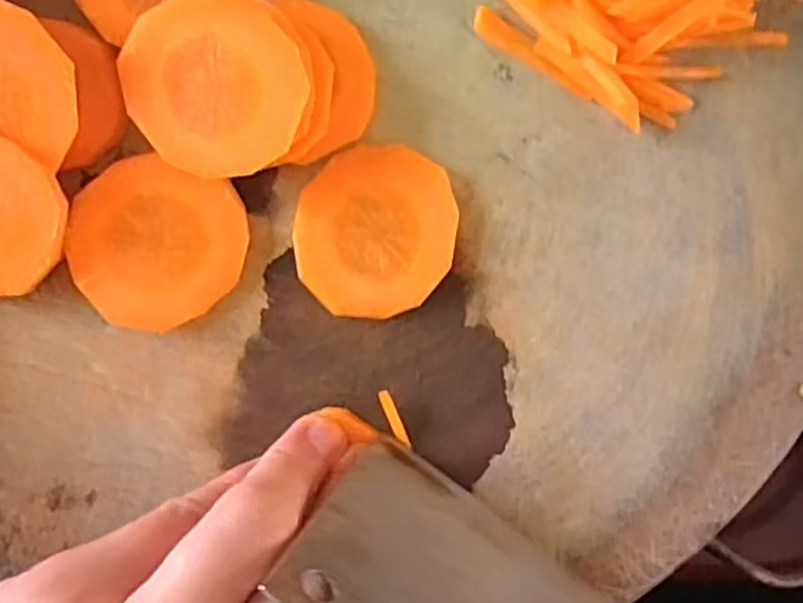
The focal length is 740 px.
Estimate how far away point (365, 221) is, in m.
0.211
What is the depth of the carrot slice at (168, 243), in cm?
20.8
